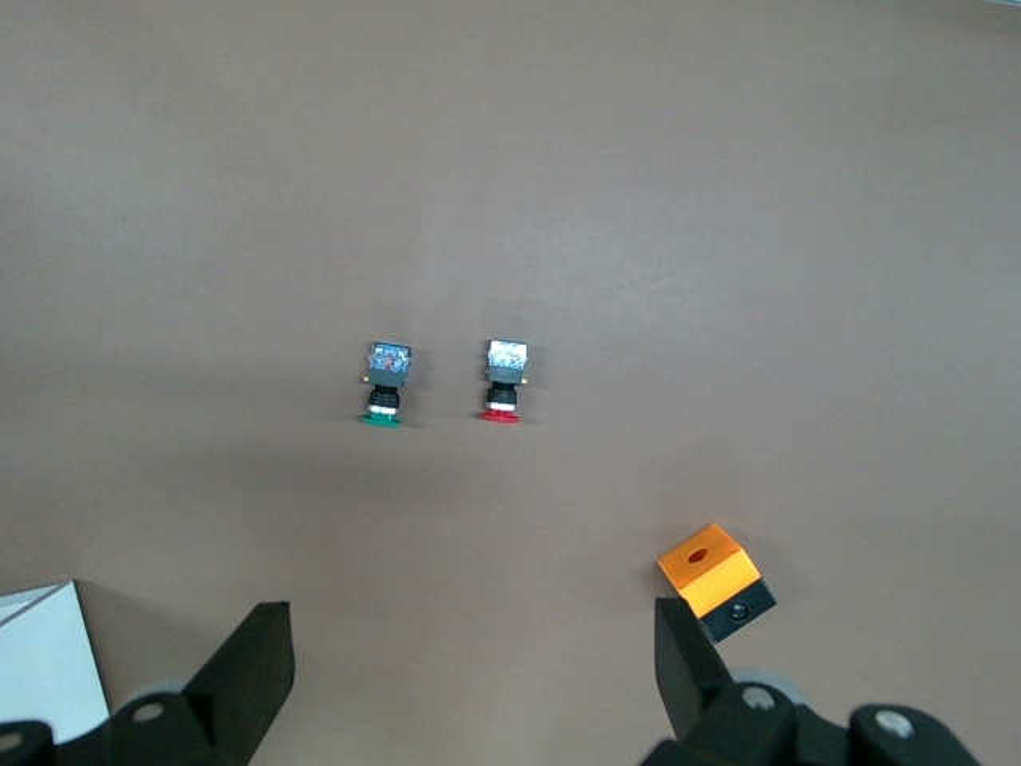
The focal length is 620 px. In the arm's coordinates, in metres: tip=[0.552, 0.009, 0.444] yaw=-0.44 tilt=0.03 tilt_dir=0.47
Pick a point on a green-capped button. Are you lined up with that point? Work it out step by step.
Green-capped button: pixel (385, 380)
Spot straight below the gripper: (490, 407)
Offset right in the image: about -0.098 m
Offset up in the image: about 0.027 m
Image right, in the arm's axes = (cos(yaw), sin(yaw)) = (cos(-0.44), sin(-0.44)) = (0.905, -0.426)
Image up, in the arm's axes = (-sin(yaw), cos(yaw)) = (0.426, 0.905)
Move = offset right * image right + offset up * image up = -0.098 * (0.905, -0.426) + 0.027 * (0.426, 0.905) = (-0.077, 0.066) m
Target = tip + move = (0.552, 0.009) + (-0.077, 0.066) = (0.475, 0.075) m
Length of the move = sqrt((-0.077)^2 + 0.066^2) = 0.101 m
Lined up (within 0.02 m)? 0.101 >= 0.02, so no
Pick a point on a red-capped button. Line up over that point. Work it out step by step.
Red-capped button: pixel (504, 377)
Spot straight below the gripper: (490, 407)
Offset right in the image: about 0.015 m
Offset up in the image: about 0.028 m
Image right, in the arm's axes = (cos(yaw), sin(yaw)) = (cos(-0.44), sin(-0.44)) = (0.905, -0.426)
Image up, in the arm's axes = (-sin(yaw), cos(yaw)) = (0.426, 0.905)
Move = offset right * image right + offset up * image up = 0.015 * (0.905, -0.426) + 0.028 * (0.426, 0.905) = (0.026, 0.019) m
Target = tip + move = (0.552, 0.009) + (0.026, 0.019) = (0.578, 0.028) m
Length of the move = sqrt(0.026^2 + 0.019^2) = 0.032 m
Lined up to begin with (within 0.02 m)? 0.032 >= 0.02, so no
